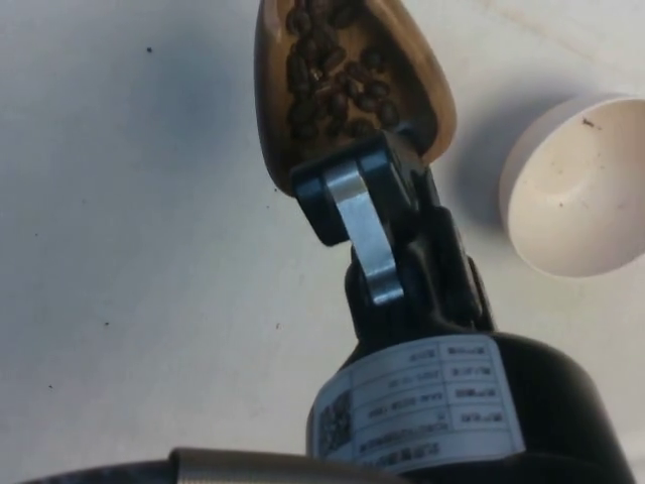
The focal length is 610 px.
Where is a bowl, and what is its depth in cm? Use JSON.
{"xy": [571, 184], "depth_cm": 41.6}
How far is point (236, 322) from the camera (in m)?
0.435
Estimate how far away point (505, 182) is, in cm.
37.1
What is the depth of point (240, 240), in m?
0.403
